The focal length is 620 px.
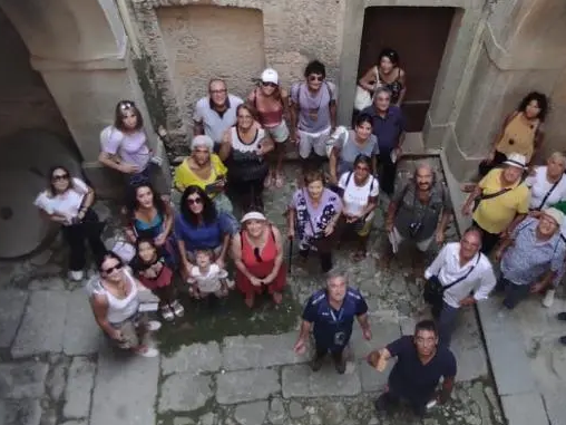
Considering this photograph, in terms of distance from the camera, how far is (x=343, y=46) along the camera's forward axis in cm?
650

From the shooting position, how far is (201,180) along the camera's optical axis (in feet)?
19.0

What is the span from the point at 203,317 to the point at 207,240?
105 cm

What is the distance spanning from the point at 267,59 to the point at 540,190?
3.11 metres

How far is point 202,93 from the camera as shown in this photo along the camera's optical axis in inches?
279

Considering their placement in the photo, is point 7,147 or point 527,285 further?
point 7,147

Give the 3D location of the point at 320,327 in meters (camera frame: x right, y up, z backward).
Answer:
(0.32, -0.95, -5.18)

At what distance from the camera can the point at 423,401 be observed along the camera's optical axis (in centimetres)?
514

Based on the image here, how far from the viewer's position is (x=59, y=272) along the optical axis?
21.8 ft

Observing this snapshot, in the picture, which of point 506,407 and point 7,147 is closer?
point 506,407

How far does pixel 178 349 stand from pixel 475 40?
14.4ft

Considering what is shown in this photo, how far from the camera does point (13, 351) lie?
20.1 ft

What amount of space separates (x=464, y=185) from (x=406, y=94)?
1.31 meters

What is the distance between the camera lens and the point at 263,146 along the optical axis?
20.2ft

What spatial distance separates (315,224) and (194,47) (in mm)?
2345

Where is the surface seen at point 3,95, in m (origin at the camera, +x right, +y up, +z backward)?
(-2.77, 1.17, -6.53)

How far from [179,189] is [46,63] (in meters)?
1.63

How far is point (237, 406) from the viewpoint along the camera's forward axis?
18.8ft

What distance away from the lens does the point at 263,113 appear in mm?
6386

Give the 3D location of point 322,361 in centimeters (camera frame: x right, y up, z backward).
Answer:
(38, -142, -593)

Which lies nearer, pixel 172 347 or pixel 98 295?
pixel 98 295
